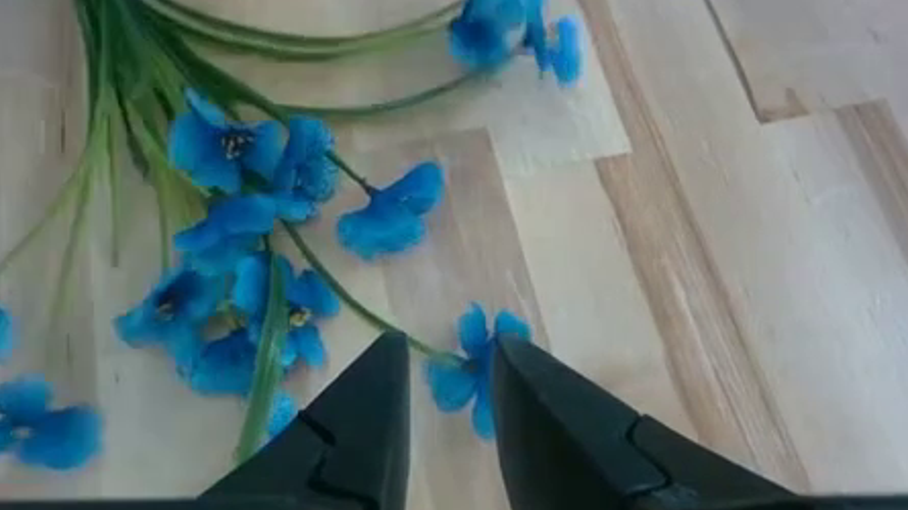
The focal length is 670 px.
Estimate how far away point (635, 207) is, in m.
0.208
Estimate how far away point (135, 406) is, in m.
0.193
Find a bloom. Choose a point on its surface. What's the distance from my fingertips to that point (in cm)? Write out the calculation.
Where the fingertips would meet: pixel (466, 368), depth ≈ 10.9 cm
Bloom: pixel (378, 229), depth ≈ 20.4 cm
Ahead = object depth − fingertip depth = 20.4 − 10.9 = 9.5 cm
Right of the fingertips ≈ -1.8 cm
Down from the fingertips ≈ -2.6 cm
Distance = √(ahead² + right² + down²) = √(9.5² + (-1.8)² + (-2.6)²) = 10.0 cm
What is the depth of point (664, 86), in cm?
22.2
